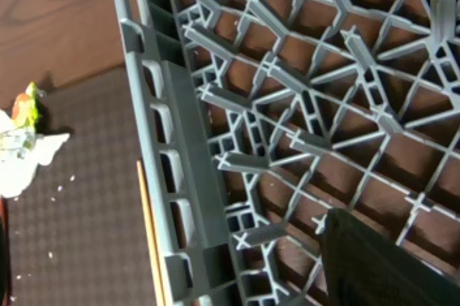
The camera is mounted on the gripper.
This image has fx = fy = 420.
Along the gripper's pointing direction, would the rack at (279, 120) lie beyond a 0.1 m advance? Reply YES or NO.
YES
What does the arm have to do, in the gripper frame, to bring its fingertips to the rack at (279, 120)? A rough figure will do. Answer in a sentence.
In the tool frame, the offset from the fingertips to the rack at (279, 120) is 0.09 m right, 0.10 m down and 0.24 m forward.
